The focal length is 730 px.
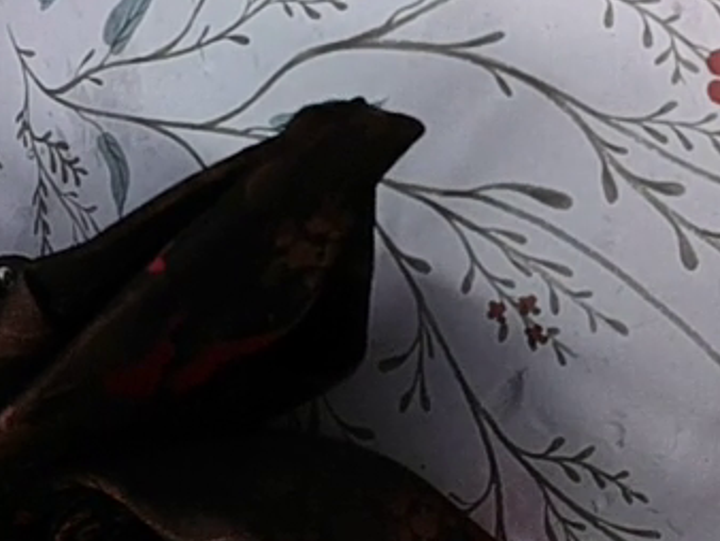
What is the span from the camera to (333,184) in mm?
101

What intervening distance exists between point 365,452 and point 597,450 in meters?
0.043

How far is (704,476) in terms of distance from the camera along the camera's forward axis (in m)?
0.111

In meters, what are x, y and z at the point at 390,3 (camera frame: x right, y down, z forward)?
(0.006, -0.054, 0.140)

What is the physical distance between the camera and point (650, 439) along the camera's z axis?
4.57 inches

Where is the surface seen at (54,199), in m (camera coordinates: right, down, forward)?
(-0.093, -0.020, 0.207)

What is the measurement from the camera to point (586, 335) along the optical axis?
0.122 m

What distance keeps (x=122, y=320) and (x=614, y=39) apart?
9.2cm

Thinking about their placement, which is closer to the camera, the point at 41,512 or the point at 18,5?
the point at 41,512

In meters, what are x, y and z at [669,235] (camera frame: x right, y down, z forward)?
(0.051, -0.005, 0.113)

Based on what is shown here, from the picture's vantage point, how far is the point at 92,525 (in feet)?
0.370

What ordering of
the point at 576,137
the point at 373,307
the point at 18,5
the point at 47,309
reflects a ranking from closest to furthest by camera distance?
the point at 47,309, the point at 576,137, the point at 373,307, the point at 18,5

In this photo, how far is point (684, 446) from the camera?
0.113m

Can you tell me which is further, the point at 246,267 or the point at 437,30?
the point at 437,30

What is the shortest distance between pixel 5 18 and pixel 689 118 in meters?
0.223

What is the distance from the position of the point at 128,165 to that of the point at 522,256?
0.363 feet

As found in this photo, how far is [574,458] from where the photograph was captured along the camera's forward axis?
4.89 inches

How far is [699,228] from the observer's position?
4.33 inches

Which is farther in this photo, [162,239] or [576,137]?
[576,137]

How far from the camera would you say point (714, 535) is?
0.362 feet

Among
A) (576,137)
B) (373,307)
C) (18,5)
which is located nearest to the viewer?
(576,137)

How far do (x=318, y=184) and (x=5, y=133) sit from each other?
17.3 centimetres
